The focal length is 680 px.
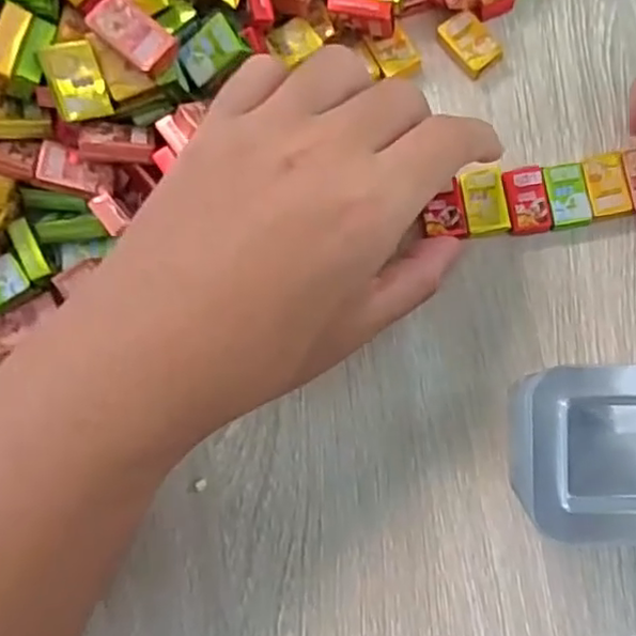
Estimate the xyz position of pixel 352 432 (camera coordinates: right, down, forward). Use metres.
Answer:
(0.017, 0.045, 0.275)

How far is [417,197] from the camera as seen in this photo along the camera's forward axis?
0.695 ft

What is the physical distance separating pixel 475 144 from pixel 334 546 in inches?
6.31

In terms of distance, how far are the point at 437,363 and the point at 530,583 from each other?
9.2 centimetres

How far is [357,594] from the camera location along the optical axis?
0.265 m

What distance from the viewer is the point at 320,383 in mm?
281

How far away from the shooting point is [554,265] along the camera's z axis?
0.268 m

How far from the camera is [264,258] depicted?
0.683ft

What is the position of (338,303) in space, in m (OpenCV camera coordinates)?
(0.009, -0.005, 0.216)

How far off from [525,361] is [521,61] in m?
0.130

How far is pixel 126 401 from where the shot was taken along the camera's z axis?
210 millimetres

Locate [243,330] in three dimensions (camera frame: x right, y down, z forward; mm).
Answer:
(-19, 4, 210)

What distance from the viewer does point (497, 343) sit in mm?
269

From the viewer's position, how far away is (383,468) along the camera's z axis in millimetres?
270

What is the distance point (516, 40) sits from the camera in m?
0.285
